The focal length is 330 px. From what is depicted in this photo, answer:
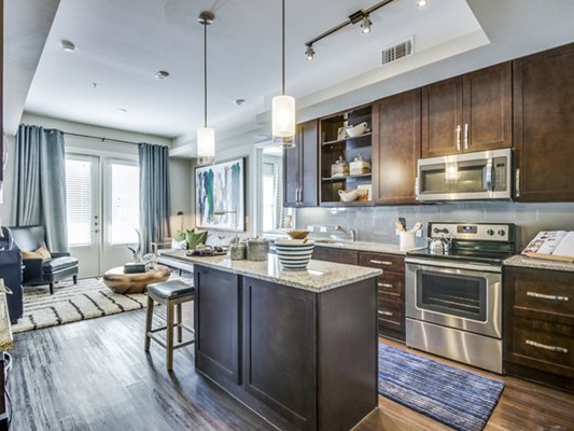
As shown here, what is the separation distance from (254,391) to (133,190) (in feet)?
19.4

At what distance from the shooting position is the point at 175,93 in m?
4.51

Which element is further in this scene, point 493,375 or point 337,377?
point 493,375

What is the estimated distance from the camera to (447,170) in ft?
10.1

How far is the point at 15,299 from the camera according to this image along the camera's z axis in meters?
3.58

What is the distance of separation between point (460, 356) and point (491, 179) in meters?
1.50

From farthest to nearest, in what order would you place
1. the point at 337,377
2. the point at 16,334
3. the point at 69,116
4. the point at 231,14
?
the point at 69,116, the point at 16,334, the point at 231,14, the point at 337,377

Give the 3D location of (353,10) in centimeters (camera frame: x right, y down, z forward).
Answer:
(54, -166, 264)

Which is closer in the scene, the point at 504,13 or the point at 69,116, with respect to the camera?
the point at 504,13

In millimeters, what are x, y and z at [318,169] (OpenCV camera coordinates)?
(408, -599, 4269)

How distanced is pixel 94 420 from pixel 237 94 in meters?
4.00

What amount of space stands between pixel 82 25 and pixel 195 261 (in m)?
2.34

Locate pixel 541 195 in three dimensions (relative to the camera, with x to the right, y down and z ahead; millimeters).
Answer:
(2012, -157, 2605)

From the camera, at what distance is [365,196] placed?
4005 millimetres

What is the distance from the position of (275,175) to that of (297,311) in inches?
174

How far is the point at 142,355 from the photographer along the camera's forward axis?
9.48 feet

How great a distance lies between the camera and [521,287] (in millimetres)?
2429

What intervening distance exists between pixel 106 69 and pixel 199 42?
4.53 feet

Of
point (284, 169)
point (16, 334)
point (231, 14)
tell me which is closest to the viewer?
point (231, 14)

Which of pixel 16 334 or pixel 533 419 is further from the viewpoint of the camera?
pixel 16 334

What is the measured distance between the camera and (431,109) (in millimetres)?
3194

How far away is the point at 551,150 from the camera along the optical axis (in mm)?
2553

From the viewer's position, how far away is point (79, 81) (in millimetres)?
4074
